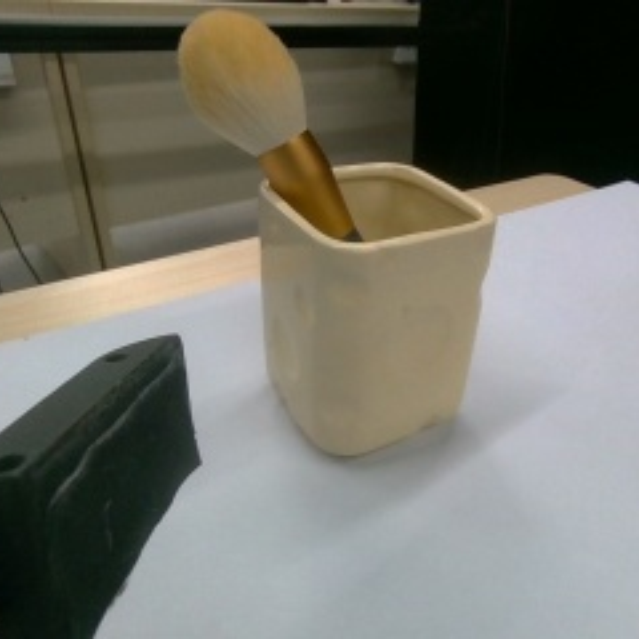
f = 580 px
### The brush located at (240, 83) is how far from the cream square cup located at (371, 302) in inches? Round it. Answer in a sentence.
The cream square cup located at (371, 302) and the brush located at (240, 83) sit about 4 inches from each other.

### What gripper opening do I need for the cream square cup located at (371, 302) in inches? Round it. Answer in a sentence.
To grasp the cream square cup located at (371, 302), the gripper must open about 4 inches.

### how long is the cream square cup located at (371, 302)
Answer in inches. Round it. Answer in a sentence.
Along its longest axis, the cream square cup located at (371, 302) measures 5 inches.

